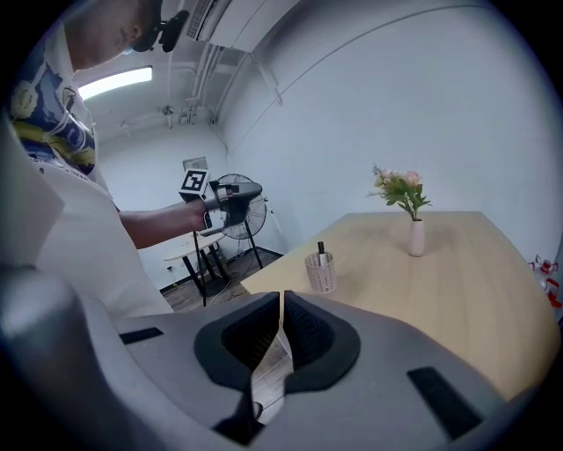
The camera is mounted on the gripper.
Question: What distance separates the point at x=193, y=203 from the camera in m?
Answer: approximately 0.28 m

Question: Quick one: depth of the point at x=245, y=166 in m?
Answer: approximately 2.13 m

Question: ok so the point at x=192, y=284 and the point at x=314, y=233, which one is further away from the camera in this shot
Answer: the point at x=192, y=284

